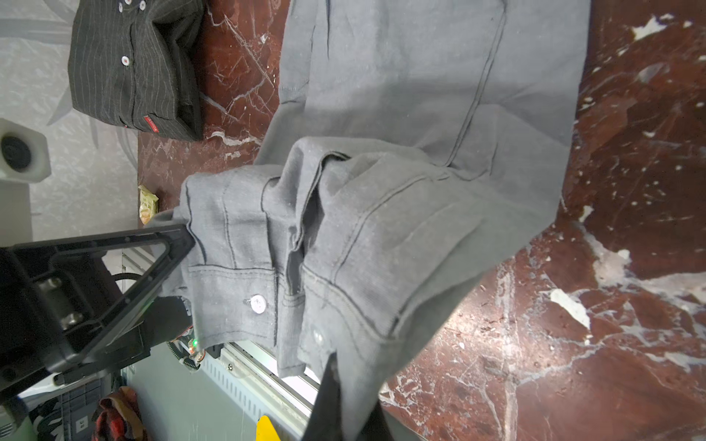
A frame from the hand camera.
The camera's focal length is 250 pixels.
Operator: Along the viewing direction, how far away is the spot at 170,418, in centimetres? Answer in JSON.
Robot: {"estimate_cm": 51.2}
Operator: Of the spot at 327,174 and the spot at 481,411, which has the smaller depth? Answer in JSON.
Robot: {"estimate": "spot at 327,174"}
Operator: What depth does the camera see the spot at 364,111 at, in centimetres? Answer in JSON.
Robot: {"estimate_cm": 21.5}
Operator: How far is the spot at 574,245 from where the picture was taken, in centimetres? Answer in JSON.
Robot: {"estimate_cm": 16.3}
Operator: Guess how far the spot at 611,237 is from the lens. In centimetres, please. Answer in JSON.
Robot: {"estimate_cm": 15.3}
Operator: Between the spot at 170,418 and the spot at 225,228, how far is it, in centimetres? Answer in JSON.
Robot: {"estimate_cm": 59.5}
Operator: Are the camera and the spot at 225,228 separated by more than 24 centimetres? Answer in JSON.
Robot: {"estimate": false}
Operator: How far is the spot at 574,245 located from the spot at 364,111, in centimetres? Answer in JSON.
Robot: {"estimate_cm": 17.7}
